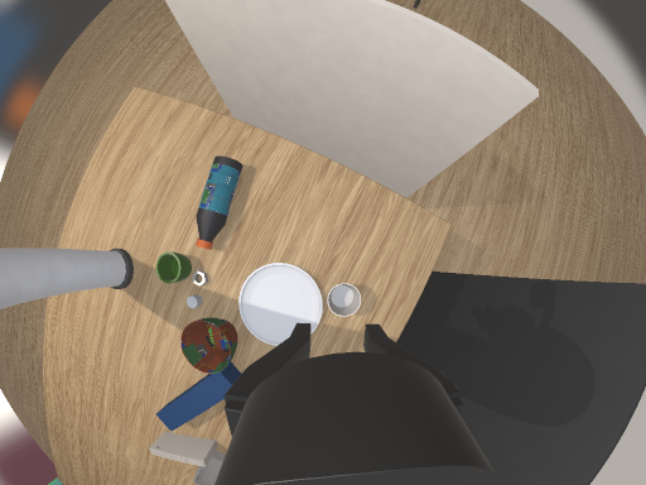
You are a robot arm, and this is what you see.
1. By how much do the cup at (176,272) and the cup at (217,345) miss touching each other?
About 82 millimeters
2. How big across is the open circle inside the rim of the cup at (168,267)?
About 49 millimeters
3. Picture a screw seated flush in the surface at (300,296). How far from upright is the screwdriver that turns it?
About 0 degrees
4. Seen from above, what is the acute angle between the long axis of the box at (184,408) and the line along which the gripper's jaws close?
About 41 degrees
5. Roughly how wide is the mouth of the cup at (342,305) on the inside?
About 51 millimeters
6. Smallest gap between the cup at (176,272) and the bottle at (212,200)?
About 37 millimeters
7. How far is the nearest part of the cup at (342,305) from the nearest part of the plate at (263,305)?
About 13 millimeters
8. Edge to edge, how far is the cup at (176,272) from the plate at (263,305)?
About 109 millimeters
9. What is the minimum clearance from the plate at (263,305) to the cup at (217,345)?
About 20 millimeters
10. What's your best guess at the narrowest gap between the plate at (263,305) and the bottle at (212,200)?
About 82 millimeters
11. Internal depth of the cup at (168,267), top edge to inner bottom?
About 44 millimeters
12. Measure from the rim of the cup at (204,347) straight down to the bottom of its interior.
About 80 millimeters
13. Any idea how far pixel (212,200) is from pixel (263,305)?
About 204 millimeters
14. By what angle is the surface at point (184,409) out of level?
About 0 degrees
